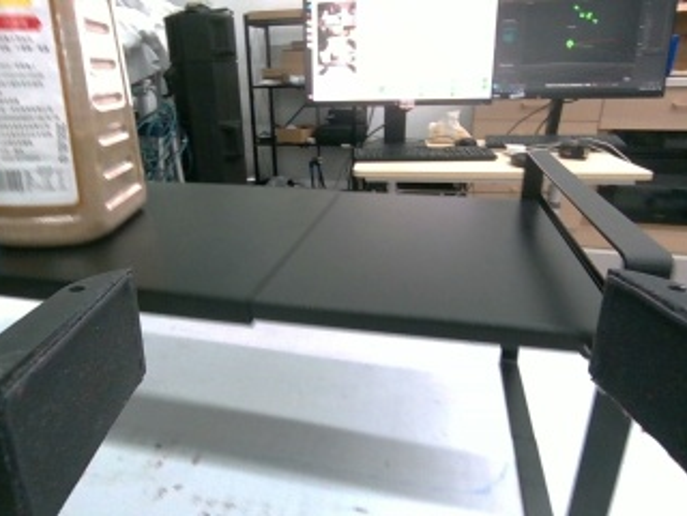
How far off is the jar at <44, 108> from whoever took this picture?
23.0 cm.
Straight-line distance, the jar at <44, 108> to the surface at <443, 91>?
143.3 cm.
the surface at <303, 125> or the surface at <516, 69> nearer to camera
The surface at <516, 69>.
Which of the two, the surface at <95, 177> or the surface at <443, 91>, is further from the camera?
The surface at <443, 91>.
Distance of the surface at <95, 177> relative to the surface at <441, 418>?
27.9 cm.
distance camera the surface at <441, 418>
34.3 cm.
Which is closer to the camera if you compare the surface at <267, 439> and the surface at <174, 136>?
The surface at <267, 439>.
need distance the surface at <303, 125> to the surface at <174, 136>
113.3 cm.
